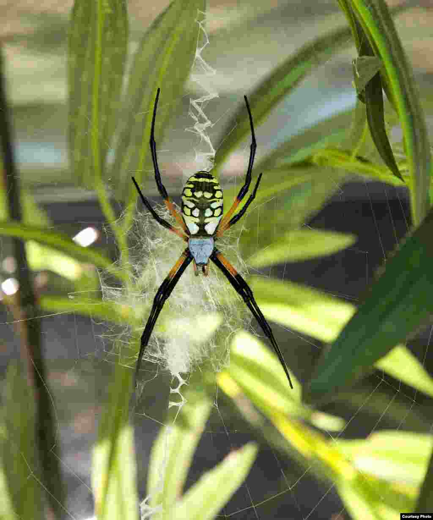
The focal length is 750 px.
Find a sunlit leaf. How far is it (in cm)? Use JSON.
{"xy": [176, 452], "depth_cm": 20.3}
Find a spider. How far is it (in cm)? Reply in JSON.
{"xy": [203, 236], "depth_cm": 17.7}
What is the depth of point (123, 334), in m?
0.200
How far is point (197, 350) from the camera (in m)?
0.200
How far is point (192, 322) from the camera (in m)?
0.201
